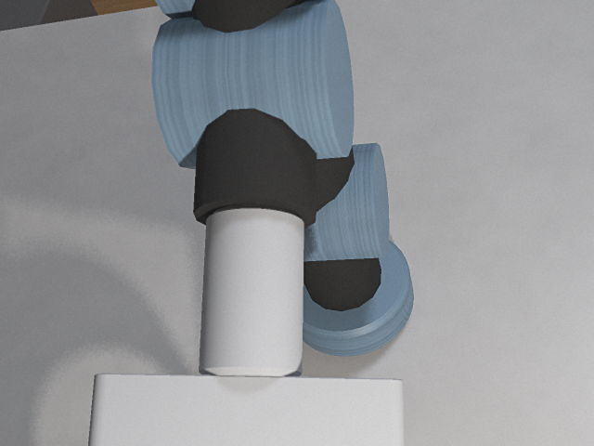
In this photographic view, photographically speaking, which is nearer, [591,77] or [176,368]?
[176,368]

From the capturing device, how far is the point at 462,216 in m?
0.657

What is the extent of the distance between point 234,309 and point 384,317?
0.253 m

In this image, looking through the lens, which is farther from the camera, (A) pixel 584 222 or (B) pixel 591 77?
(B) pixel 591 77

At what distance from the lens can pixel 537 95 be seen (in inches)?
28.56

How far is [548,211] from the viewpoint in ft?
2.102

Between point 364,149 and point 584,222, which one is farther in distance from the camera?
point 584,222

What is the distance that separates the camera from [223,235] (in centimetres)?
35.3

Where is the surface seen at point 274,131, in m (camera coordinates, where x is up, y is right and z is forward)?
(0.042, -0.011, 0.359)

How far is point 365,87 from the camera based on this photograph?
785 millimetres

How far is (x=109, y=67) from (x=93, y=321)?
0.357 metres

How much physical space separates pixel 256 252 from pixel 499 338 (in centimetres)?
29.7

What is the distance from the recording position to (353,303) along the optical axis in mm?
577

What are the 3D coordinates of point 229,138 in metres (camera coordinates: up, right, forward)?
(0.039, -0.031, 0.358)

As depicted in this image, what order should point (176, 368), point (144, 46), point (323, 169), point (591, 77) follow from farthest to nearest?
point (144, 46)
point (591, 77)
point (176, 368)
point (323, 169)

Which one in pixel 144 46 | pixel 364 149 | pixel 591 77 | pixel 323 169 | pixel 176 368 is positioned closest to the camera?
pixel 323 169

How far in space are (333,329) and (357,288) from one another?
37mm

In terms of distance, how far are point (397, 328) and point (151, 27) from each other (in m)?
0.535

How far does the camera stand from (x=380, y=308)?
57.7 centimetres

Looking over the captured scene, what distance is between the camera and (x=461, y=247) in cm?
63.7

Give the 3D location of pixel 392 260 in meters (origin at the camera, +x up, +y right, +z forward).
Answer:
(-0.029, 0.074, 0.602)

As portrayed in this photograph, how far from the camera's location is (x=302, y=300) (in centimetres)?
36.0

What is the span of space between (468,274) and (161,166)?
1.088 ft
